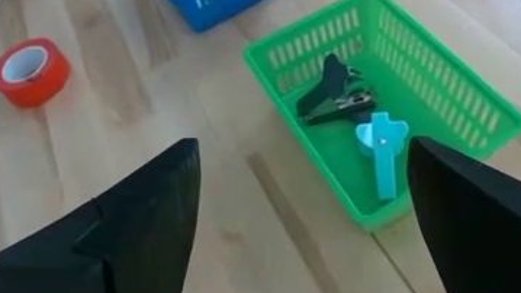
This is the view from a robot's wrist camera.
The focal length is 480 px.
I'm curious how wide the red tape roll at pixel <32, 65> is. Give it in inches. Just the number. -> 2.3
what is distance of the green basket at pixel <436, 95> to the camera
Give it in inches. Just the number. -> 12.8
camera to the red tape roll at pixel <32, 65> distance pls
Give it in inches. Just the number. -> 16.9
